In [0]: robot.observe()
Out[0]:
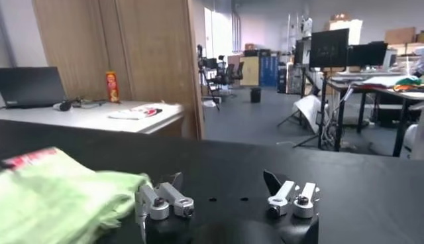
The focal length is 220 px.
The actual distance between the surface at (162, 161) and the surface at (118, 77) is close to 1.4 m.
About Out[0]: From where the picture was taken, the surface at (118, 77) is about 1.7 m away.
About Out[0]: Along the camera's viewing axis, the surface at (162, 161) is 0.6 m out.
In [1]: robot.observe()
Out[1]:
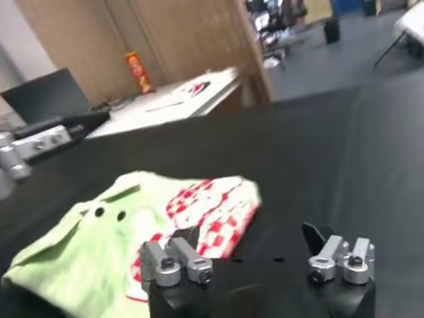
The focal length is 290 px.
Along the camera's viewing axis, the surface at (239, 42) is 1.2 m out.
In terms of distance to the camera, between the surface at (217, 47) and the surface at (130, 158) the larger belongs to the surface at (217, 47).
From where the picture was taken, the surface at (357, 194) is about 0.3 m away.
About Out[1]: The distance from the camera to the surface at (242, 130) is 0.6 m.
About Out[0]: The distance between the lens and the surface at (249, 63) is 7.2 m.
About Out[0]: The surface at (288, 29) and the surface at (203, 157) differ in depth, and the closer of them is the surface at (203, 157).
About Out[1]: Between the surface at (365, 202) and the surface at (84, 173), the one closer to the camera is the surface at (365, 202).
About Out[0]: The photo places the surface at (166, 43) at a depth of 1.5 m.
